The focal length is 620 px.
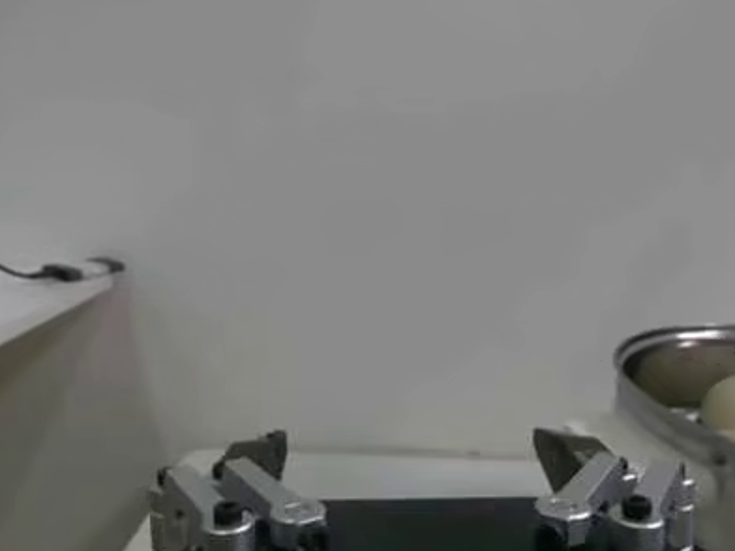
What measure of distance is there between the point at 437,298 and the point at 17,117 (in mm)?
497

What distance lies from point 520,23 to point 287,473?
21.04 inches

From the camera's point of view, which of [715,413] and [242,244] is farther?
[242,244]

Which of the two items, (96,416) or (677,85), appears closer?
(677,85)

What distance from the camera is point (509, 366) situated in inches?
27.82

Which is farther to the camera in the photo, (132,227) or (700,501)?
(132,227)

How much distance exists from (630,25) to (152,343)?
62.2 centimetres

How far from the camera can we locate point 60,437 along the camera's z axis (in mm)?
750

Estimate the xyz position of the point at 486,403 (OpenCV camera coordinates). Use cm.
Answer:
(14.0, 15.1, 71.8)

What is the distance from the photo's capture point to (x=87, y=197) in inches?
27.04

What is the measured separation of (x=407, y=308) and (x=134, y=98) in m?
0.371

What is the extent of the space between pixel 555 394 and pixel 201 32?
0.556 metres

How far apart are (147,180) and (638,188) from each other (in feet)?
1.747

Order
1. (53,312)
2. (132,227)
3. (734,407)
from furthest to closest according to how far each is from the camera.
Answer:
1. (132,227)
2. (53,312)
3. (734,407)

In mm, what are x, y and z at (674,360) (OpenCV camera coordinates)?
(248, 69, 488)

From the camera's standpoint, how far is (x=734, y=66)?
0.627 meters

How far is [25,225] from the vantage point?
27.44 inches

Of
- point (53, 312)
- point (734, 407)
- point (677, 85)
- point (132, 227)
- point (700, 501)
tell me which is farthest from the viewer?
point (132, 227)

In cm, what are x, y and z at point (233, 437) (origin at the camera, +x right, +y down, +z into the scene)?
(-16.2, 19.6, 74.0)

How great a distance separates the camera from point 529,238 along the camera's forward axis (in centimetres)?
67.4

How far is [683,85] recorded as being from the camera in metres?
0.633

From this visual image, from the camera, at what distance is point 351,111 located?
2.147 feet

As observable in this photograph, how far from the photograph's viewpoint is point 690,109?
63.8 centimetres
